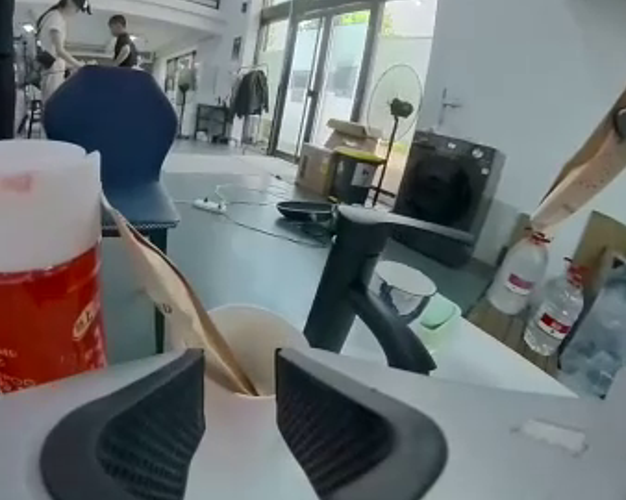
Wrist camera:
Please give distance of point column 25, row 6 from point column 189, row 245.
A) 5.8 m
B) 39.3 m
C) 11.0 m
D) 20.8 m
A

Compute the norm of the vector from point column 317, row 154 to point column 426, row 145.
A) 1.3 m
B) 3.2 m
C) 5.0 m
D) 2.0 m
A

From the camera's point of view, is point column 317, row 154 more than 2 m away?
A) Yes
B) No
A

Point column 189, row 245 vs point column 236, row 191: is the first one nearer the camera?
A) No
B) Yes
B

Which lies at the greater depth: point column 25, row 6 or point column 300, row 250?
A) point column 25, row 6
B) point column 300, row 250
A

